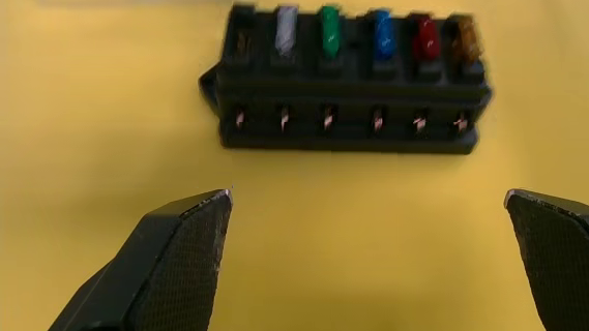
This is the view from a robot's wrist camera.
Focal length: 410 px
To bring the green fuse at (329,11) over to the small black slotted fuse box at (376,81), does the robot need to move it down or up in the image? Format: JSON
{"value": "down"}
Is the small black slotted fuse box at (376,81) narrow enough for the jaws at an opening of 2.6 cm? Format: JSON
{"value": false}
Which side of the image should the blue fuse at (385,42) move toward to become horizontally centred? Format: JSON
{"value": "left"}
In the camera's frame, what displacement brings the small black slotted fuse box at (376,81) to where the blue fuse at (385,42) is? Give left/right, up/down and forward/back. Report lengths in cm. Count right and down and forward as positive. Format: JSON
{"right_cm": 0.3, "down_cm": -1.3, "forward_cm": 0.2}
